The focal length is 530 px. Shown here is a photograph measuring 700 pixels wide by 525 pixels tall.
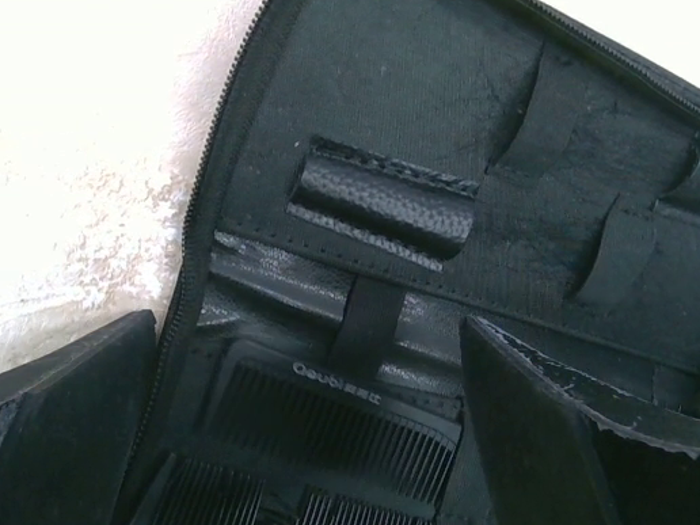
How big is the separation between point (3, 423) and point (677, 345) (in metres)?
0.22

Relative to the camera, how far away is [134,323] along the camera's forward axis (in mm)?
134

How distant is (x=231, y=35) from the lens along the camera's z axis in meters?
0.16

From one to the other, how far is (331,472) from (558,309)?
9.4 centimetres

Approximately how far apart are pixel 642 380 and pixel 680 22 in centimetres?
16.1

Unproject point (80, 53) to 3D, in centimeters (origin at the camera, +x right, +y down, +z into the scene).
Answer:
(-7.7, -6.0, 14.5)

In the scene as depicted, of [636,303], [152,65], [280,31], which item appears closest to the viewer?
[280,31]

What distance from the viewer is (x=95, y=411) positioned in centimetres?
11.0

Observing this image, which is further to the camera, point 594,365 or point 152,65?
point 594,365

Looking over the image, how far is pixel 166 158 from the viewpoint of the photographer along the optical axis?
0.502ft

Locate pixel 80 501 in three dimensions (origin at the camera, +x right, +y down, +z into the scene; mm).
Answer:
(-54, 48, 105)

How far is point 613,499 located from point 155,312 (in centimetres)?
12.1

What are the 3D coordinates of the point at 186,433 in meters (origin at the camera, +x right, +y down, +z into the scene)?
(-0.046, 0.048, 0.148)

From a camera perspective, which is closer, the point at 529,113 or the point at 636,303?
the point at 529,113

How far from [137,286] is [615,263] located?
15.8 centimetres

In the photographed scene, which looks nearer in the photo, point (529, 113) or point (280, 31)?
point (280, 31)

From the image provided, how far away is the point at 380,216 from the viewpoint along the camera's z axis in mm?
151

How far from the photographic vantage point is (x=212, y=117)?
15.8cm

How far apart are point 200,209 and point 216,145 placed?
0.02 metres

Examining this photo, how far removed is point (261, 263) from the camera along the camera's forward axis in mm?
149

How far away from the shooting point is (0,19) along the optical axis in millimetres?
138

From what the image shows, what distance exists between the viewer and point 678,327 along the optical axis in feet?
0.67

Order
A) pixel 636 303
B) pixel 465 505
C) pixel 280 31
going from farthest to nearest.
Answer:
pixel 636 303 → pixel 465 505 → pixel 280 31
